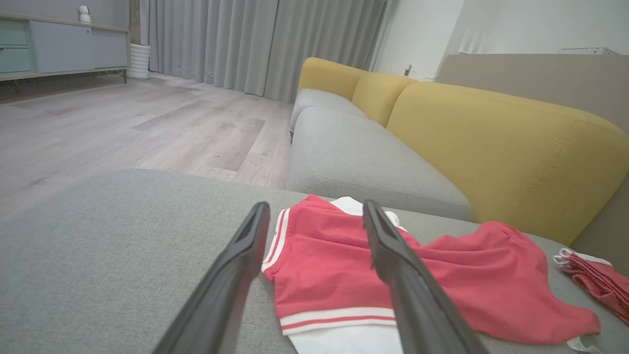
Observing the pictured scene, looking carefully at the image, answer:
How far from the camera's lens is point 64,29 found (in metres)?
1.57

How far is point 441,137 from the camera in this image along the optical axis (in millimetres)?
1048

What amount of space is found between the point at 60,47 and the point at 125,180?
2.17m

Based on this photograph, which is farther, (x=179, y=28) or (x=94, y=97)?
(x=179, y=28)

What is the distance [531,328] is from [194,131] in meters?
1.84

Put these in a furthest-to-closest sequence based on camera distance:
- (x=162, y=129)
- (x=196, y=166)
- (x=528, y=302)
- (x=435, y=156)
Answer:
(x=162, y=129)
(x=196, y=166)
(x=435, y=156)
(x=528, y=302)

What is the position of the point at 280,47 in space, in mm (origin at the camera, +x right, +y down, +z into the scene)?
(-467, -1975, 3346)

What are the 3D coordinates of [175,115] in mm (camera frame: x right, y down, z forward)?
(-1085, -565, 1862)

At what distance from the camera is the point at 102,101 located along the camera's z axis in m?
1.78

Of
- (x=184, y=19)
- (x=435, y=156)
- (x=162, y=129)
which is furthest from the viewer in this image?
(x=184, y=19)

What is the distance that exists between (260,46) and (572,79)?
11.146 ft

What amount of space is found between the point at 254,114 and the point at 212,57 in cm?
161.8

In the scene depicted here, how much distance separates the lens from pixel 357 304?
9.48 inches

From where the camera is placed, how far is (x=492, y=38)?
1598 mm

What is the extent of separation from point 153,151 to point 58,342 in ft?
4.32

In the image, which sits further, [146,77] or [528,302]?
[146,77]

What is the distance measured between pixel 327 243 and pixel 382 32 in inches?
144.01

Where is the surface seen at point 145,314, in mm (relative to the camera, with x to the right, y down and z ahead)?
(-144, 108, 199)

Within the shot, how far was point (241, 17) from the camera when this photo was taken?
3140 mm

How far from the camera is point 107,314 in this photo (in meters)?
0.19

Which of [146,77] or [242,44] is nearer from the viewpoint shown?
[146,77]

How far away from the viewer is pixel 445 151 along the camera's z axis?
100.0cm

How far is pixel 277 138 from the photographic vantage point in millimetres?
1946
